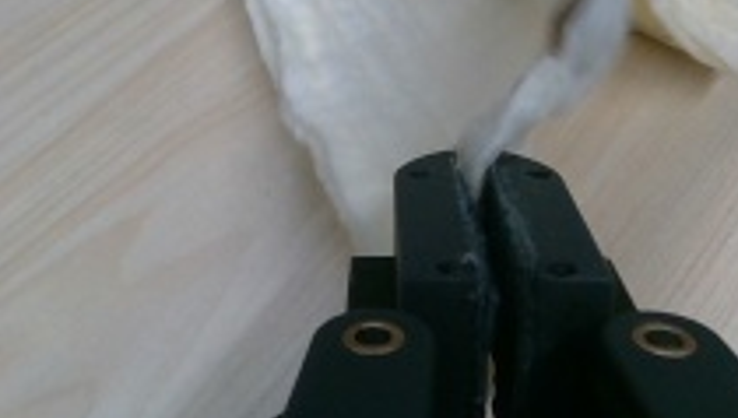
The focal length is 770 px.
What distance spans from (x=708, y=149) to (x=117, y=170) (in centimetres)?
13.5

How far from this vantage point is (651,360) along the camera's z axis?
6.9cm

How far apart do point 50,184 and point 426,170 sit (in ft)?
0.35

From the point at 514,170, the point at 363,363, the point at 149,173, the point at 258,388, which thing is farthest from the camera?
the point at 149,173

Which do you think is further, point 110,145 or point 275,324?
point 110,145

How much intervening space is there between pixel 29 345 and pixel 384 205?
3.09 inches

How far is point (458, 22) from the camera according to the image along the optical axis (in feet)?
0.60

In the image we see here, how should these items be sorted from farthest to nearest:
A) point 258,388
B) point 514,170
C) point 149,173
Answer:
point 149,173 → point 258,388 → point 514,170

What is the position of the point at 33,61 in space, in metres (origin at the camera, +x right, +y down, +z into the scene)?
(-0.085, -0.038, 0.195)

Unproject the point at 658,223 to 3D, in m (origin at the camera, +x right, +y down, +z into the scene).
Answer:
(0.063, 0.003, 0.162)

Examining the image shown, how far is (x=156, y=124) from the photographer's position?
0.18m

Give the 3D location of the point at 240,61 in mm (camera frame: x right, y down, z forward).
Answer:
(-32, -37, 190)

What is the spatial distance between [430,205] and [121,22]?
5.32 inches

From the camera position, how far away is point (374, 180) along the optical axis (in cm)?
16.8

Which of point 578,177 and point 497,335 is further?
point 578,177

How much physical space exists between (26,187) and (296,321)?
0.236ft

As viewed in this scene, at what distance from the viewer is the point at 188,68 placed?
0.19 meters

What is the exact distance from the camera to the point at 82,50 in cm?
19.6

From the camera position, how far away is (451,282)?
0.261 ft

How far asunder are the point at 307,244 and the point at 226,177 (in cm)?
2.6

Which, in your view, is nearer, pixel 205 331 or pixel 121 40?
pixel 205 331

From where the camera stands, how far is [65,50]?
0.643 feet

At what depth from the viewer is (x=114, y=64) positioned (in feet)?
0.63
